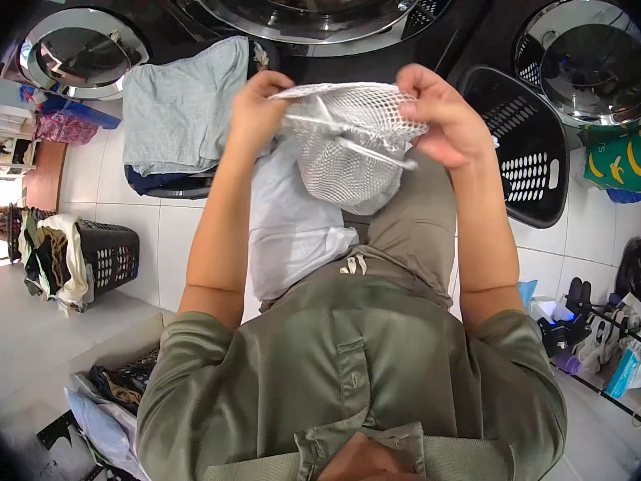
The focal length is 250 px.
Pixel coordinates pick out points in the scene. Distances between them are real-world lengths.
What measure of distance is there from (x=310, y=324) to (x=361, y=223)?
315 millimetres

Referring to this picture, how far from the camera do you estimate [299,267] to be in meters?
0.425

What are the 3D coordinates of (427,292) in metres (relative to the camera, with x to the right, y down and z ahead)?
(0.187, 0.090, 0.397)

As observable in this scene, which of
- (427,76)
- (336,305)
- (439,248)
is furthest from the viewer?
(439,248)

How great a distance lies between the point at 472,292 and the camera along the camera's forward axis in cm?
27.6

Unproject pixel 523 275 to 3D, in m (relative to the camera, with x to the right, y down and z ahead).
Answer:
(0.774, 0.127, 0.698)

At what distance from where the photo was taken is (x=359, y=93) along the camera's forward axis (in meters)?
0.218

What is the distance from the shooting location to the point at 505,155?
0.611 metres

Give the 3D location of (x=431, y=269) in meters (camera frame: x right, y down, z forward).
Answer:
(0.208, 0.053, 0.427)

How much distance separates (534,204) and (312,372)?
650 mm

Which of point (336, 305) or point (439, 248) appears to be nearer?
point (336, 305)

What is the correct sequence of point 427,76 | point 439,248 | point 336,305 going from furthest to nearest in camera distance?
1. point 439,248
2. point 336,305
3. point 427,76

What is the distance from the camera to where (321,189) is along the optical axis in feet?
1.231

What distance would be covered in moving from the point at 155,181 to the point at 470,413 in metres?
0.608

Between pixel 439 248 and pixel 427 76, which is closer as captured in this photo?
pixel 427 76

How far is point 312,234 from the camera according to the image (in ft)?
1.429

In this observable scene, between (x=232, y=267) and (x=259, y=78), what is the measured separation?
0.242 metres

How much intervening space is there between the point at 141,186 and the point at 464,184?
0.571 meters

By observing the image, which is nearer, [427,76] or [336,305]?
[427,76]

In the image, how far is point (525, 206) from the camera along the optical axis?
488mm

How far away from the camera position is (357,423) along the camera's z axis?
0.140 metres

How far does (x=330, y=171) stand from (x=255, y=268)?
0.230 meters

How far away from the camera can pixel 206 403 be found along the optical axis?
0.493 ft
